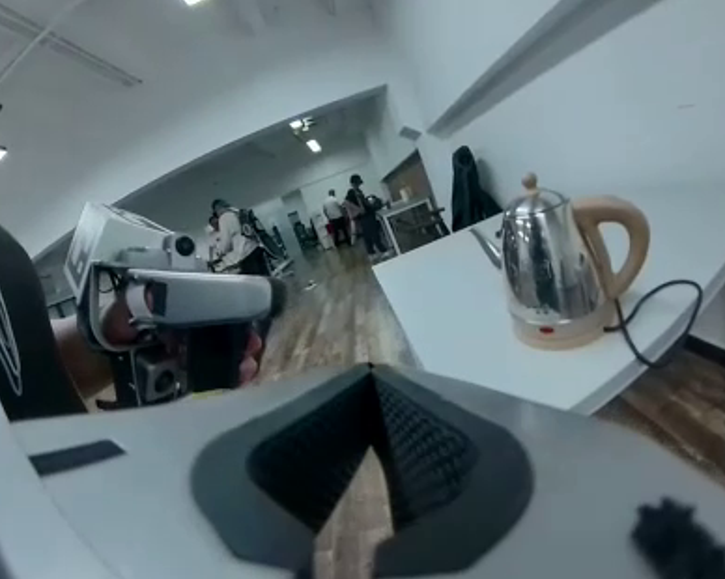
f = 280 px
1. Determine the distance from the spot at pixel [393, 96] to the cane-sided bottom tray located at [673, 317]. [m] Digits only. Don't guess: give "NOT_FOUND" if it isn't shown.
NOT_FOUND
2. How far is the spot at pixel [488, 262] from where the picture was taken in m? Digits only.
0.75
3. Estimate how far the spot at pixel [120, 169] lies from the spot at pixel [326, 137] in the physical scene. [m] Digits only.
3.38
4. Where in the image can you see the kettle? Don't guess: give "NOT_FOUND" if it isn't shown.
[548, 254]
